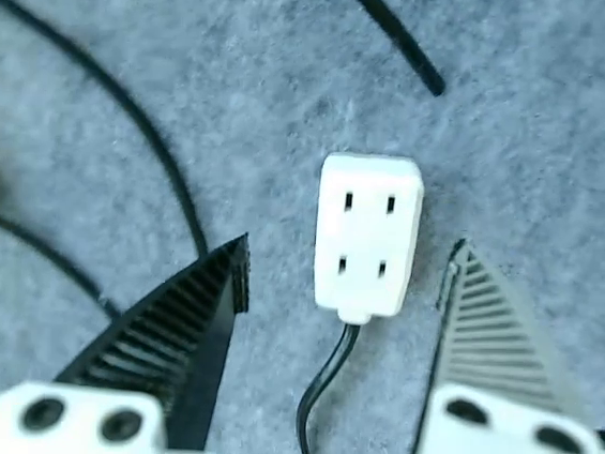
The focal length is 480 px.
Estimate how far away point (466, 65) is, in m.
0.142
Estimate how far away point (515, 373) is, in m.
0.083
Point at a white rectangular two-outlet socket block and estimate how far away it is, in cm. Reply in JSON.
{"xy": [369, 232], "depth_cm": 15.3}
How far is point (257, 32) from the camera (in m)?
0.147
